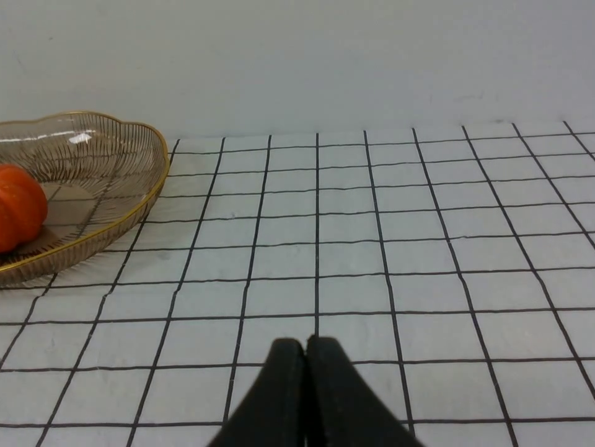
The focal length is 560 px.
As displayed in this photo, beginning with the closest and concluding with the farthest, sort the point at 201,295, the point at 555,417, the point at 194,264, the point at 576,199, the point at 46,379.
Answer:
1. the point at 555,417
2. the point at 46,379
3. the point at 201,295
4. the point at 194,264
5. the point at 576,199

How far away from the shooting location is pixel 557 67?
521 millimetres

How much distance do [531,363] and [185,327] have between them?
7.80 inches

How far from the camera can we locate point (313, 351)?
0.350ft

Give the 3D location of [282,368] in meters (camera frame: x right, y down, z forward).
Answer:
(-0.003, 0.026, 0.099)

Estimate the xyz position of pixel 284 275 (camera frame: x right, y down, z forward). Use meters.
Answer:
(-0.009, 0.035, 0.379)

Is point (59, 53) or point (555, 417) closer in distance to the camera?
point (555, 417)

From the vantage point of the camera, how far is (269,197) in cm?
46.5

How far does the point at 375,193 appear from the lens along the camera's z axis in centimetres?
45.9

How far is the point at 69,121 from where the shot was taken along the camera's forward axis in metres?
0.532

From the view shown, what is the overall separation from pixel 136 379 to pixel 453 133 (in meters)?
0.373

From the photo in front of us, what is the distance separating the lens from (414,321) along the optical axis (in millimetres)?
334

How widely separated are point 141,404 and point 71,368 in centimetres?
5.4

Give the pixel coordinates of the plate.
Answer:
[150,180]

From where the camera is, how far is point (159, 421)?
11.26 inches

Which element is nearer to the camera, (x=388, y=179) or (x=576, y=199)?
(x=576, y=199)

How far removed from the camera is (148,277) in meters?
0.388

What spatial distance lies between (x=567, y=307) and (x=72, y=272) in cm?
32.6
